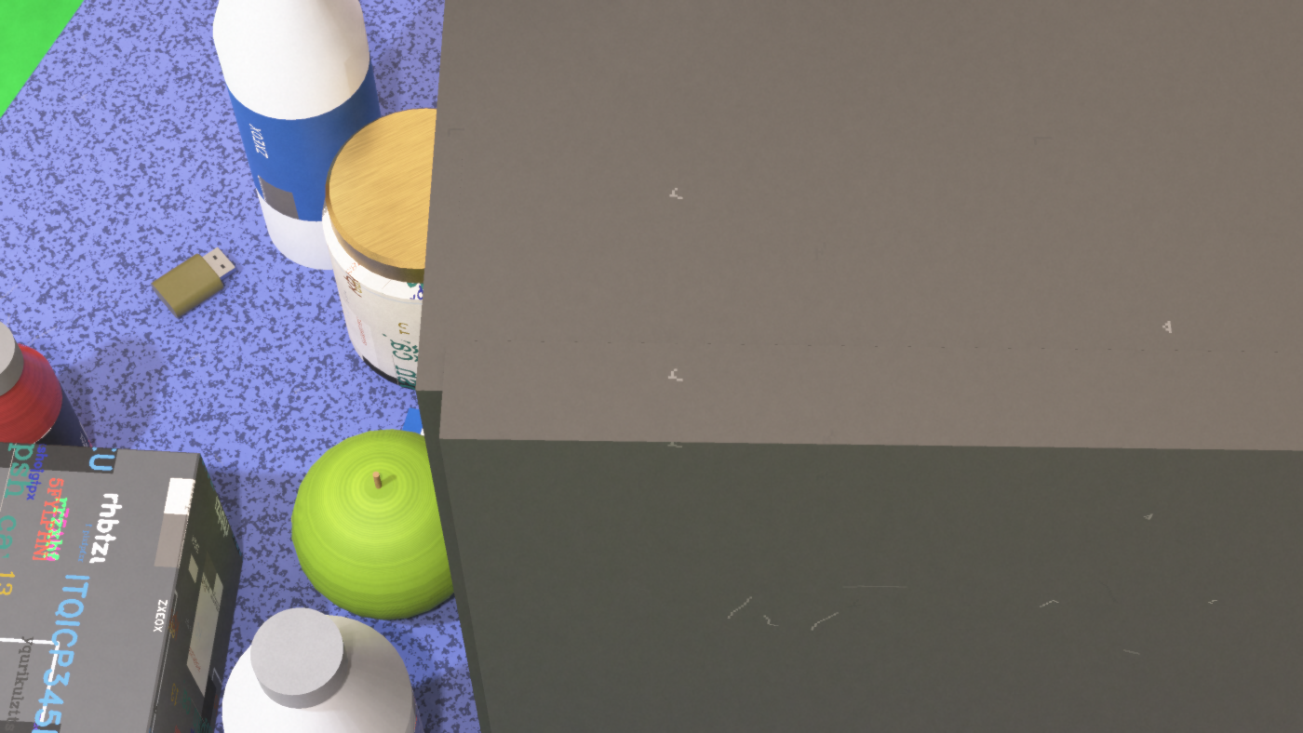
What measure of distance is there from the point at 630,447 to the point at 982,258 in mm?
54

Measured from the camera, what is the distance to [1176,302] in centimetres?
26.5

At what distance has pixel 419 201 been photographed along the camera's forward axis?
2.653ft

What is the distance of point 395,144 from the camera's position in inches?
32.36

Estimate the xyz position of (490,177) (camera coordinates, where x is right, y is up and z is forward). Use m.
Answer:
(-0.022, 0.026, 0.273)

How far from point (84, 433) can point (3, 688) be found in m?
0.159

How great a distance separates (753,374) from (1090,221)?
2.03 inches

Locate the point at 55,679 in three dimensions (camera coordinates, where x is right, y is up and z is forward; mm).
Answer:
(-211, -111, 715)

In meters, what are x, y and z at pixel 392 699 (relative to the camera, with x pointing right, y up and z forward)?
(-0.088, -0.113, 0.688)

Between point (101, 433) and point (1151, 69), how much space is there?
670 mm

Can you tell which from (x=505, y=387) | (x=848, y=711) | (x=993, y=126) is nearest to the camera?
(x=505, y=387)

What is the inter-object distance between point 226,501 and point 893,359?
2.094 ft

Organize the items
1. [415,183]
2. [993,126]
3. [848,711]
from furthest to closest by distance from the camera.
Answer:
[415,183] > [848,711] > [993,126]

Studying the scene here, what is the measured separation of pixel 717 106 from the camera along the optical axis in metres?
0.279

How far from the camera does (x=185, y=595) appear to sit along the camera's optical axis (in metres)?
0.749

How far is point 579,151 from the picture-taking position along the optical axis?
27.5 centimetres

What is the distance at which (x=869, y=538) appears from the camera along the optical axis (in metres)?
0.278

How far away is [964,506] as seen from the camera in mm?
269

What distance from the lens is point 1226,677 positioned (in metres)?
0.325

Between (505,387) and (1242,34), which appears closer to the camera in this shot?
(505,387)

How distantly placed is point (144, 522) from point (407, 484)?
3.99 inches

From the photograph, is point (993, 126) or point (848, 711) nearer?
point (993, 126)

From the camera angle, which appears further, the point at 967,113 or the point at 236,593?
the point at 236,593
